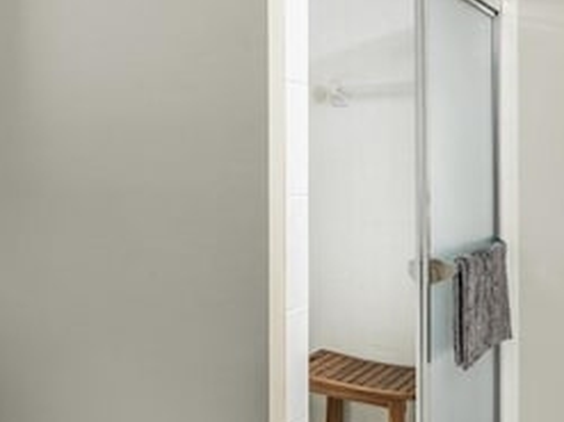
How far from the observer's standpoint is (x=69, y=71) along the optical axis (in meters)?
1.43

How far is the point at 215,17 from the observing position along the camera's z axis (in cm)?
124

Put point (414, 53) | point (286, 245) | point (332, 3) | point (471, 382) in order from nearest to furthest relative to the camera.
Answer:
point (286, 245) < point (332, 3) < point (414, 53) < point (471, 382)

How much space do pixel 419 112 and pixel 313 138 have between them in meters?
0.56

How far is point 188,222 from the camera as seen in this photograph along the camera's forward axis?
1.30 metres

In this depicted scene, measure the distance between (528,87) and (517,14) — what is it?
11.0 inches

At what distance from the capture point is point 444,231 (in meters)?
2.23

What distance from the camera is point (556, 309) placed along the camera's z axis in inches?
105

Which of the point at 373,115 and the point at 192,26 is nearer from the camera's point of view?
the point at 192,26

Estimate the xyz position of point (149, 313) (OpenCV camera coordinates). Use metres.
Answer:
(-0.25, 0.19, 1.37)

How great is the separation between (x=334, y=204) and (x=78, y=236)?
58cm

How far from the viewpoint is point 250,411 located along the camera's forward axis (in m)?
1.26

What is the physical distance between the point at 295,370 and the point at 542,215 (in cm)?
171

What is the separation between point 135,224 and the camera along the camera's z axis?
4.50 ft

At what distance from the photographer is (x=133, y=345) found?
4.57 ft

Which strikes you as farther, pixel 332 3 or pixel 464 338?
pixel 464 338

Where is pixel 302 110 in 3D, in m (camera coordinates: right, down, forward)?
(0.04, -0.18, 1.28)

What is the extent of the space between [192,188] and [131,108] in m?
0.21

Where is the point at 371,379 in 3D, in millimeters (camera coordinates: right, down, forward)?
(221, 417, 1833)

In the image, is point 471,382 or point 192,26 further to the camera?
point 471,382

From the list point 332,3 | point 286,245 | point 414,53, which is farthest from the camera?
point 414,53

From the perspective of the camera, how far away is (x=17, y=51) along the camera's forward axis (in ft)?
4.96

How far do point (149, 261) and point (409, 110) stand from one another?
0.95 metres
